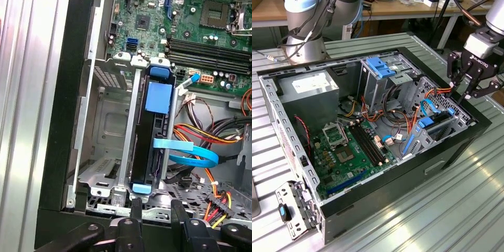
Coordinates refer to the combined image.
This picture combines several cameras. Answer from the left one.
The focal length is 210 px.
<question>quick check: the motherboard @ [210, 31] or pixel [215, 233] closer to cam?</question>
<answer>pixel [215, 233]</answer>
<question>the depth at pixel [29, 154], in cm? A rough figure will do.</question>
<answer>35 cm</answer>
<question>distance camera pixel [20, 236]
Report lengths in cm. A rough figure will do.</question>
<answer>36 cm</answer>
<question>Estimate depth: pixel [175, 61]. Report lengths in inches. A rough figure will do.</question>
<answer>12 in</answer>
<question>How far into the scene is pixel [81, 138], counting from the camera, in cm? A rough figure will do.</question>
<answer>18 cm</answer>
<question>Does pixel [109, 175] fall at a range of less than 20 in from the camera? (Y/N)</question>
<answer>Y</answer>
